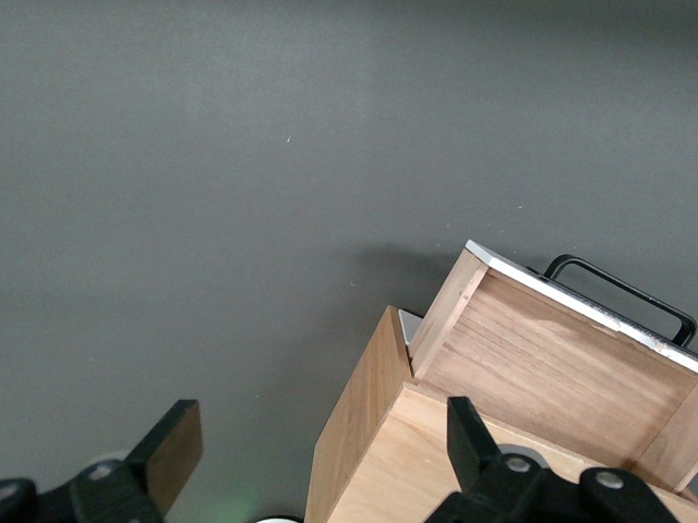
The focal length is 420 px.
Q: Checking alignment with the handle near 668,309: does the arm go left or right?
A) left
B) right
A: B)
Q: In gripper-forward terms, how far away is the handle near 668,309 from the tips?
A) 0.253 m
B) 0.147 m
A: A)
